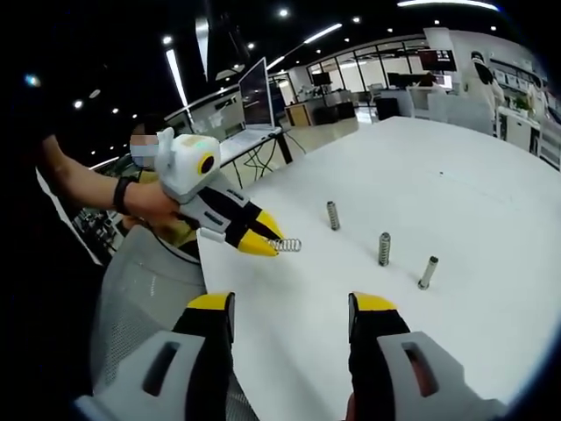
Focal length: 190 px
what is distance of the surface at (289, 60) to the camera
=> The surface at (289, 60) is at a depth of 460.4 centimeters.
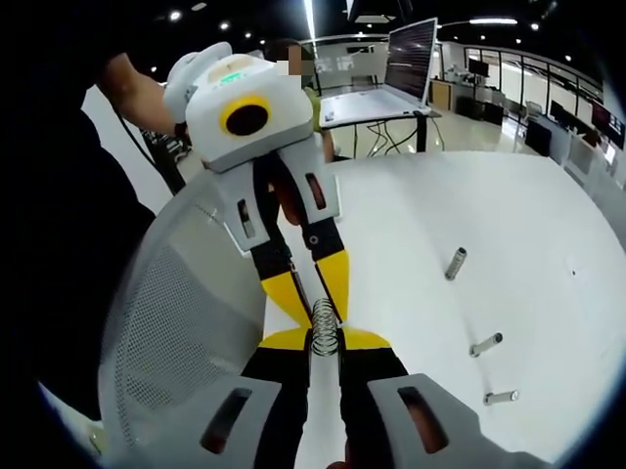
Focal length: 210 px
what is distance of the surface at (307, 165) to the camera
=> The surface at (307, 165) is at a depth of 13.4 centimeters.
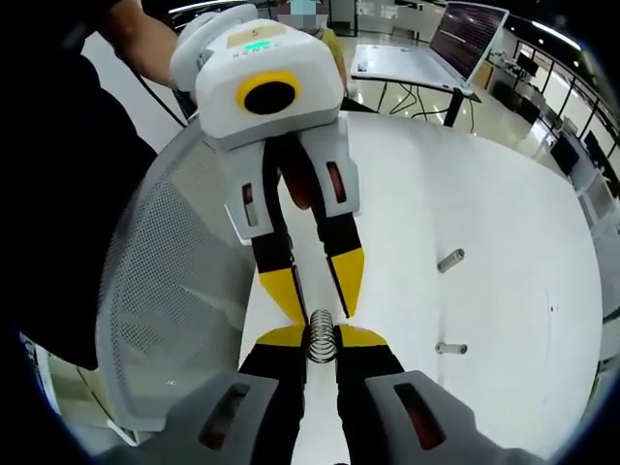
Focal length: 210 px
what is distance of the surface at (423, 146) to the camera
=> The surface at (423, 146) is at a depth of 38.1 centimeters.
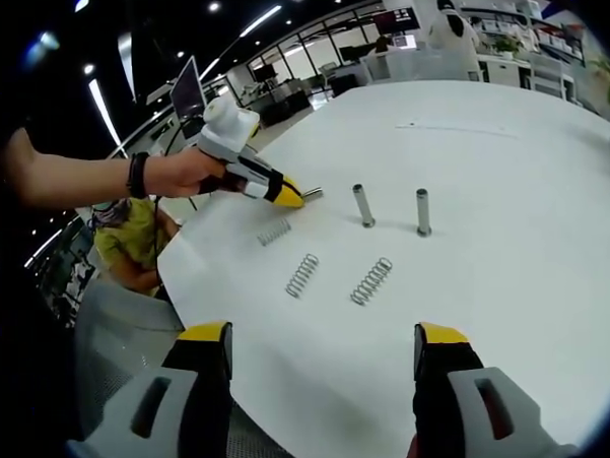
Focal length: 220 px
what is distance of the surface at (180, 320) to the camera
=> The surface at (180, 320) is at a depth of 30.4 centimeters.
